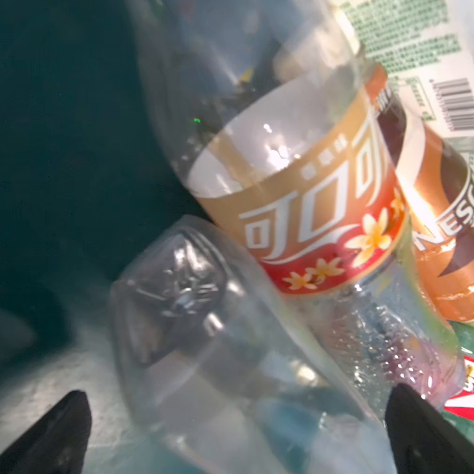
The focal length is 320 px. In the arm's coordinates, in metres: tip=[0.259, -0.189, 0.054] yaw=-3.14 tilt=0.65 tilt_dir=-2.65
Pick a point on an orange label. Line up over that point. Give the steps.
Orange label: pixel (317, 220)
Going straight down, the gripper lands at: (171, 332)
Error right in the picture ≈ 0.020 m
Error up in the picture ≈ 0.050 m
Picture right, in the arm's axes = (cos(yaw), sin(yaw)) = (cos(-3.14), sin(-3.14)) = (-1.000, -0.002)
Picture up, in the arm's axes = (-sin(yaw), cos(yaw)) = (0.002, -1.000)
Move = error right * picture right + error up * picture up = 0.020 * (-1.000, -0.002) + 0.050 * (0.002, -1.000) = (-0.020, -0.050) m
Goal = tip + move = (0.259, -0.189) + (-0.020, -0.050) = (0.239, -0.239) m
Distance to move = sqrt((-0.020)^2 + (-0.050)^2) = 0.054 m
Lined up already (within 0.02 m)? 0.054 >= 0.02, so no
